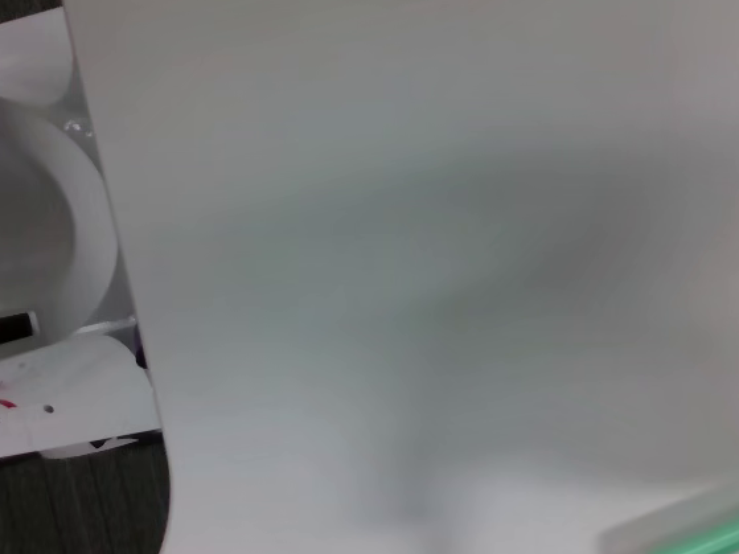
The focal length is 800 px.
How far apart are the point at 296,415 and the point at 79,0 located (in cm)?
11.7

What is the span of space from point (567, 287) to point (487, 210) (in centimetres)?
2.7

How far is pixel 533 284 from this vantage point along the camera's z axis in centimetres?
19.2

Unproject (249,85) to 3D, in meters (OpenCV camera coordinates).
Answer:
(-0.029, -0.047, 0.199)

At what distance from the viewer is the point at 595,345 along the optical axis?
0.190 m

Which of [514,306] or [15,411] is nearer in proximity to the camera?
[514,306]

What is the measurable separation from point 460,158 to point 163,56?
0.256 feet

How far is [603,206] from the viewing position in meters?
0.187

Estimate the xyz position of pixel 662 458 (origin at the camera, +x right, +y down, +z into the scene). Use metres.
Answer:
(0.070, 0.043, 0.190)

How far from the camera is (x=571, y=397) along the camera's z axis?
192 mm

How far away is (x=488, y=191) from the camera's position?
0.629 feet

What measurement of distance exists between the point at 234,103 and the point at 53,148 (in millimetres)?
477

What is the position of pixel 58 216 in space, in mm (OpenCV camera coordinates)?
(-237, -46, 625)

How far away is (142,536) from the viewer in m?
0.964

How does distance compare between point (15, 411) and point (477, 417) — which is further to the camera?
point (15, 411)

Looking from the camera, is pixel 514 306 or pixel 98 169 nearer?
pixel 514 306

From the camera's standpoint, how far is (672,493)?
19.0 cm

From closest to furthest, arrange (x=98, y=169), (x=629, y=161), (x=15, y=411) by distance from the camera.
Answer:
(x=629, y=161) < (x=98, y=169) < (x=15, y=411)

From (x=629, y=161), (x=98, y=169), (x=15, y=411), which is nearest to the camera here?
(x=629, y=161)

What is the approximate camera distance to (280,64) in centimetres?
19.7

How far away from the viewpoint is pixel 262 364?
8.06 inches

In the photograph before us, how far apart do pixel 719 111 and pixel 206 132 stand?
12.2 centimetres

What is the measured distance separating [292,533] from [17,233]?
483 millimetres
